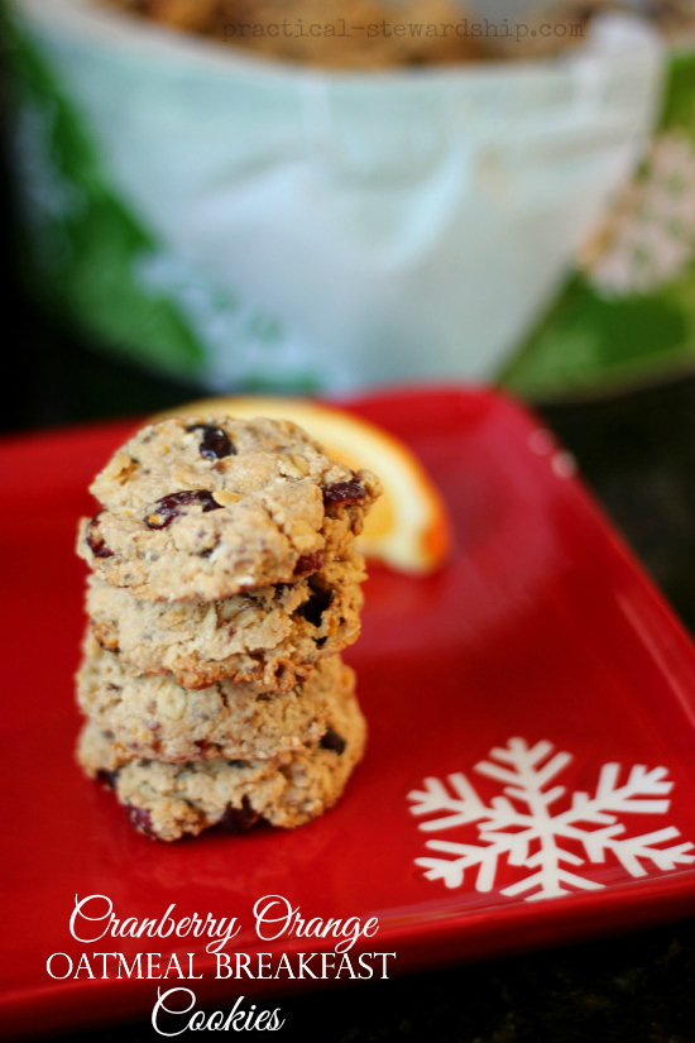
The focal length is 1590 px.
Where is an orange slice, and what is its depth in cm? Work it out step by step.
Location: (370, 449)
Edge pixels: (201, 398), (449, 542)
Size in the image = sqrt((449 - 201)^2 + (542 - 398)^2) = 287 px
Actual size ≈ 6.4 cm
Depth = focal length * actual size / size in the image = 1590 * 6.4 / 287 = 35.5 cm
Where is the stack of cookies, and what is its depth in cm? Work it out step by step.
Location: (223, 626)
Edge pixels: (211, 823), (230, 421)
Size in the image = sqrt((230 - 211)^2 + (823 - 421)^2) = 402 px
Actual size ≈ 6.7 cm
Depth = focal length * actual size / size in the image = 1590 * 6.7 / 402 = 26.5 cm
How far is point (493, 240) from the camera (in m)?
0.42
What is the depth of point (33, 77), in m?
0.44
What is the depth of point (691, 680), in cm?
29.3
